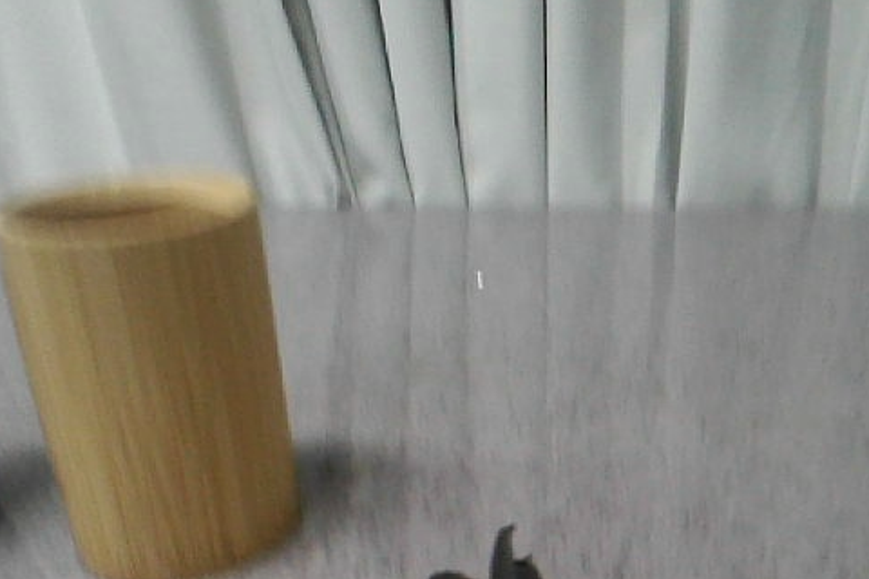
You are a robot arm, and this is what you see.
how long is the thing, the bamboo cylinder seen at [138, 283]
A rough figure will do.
14 centimetres.

